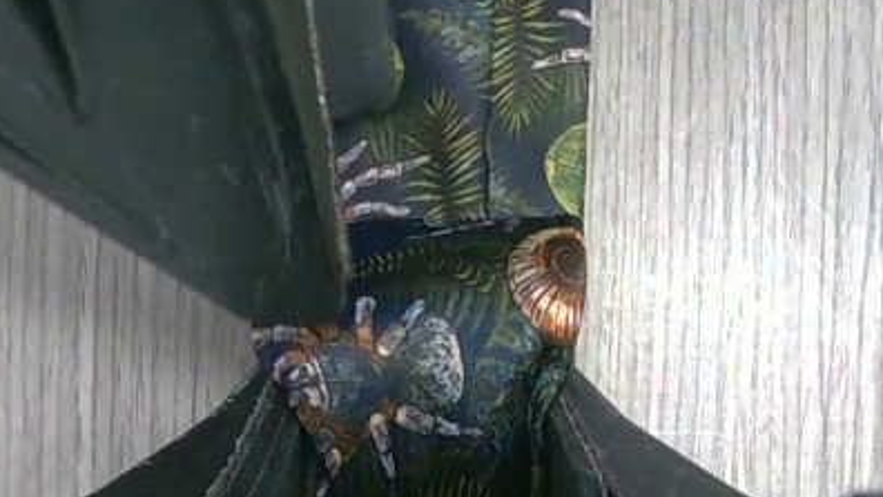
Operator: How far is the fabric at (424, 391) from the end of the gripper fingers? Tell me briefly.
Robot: The fabric at (424, 391) lies roughly 1.3 inches from the fingertips.
